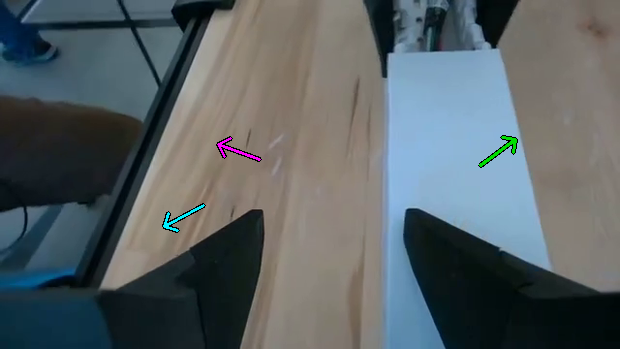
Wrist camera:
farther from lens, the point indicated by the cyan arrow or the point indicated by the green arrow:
point indicated by the cyan arrow
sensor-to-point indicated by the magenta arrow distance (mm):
205
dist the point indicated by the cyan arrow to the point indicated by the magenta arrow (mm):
60
